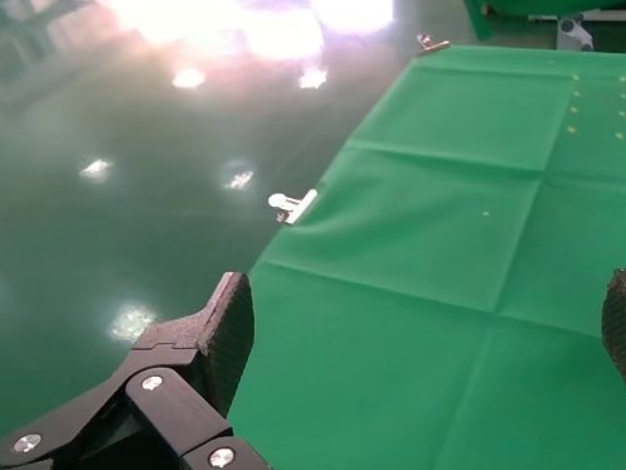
1. is pixel 413,269 more distant from the lens than pixel 481,158
[A] No
[B] Yes
[A] No
2. Pixel 481,158 is how far from pixel 568,107?
[A] 117.7 cm
[B] 33.9 cm
[C] 18.2 cm
[D] 63.2 cm
[C] 18.2 cm
3. Checking: how far is pixel 475,290 from my camera right now?
[A] 108.7 cm
[B] 63.3 cm
[B] 63.3 cm
4. Is pixel 595,388 more in the foreground than pixel 383,148?
[A] Yes
[B] No
[A] Yes
5. Give me the range from the camera to pixel 568,107.
[A] 799.6 cm
[B] 375.2 cm
[C] 176.1 cm
[D] 82.6 cm
[D] 82.6 cm
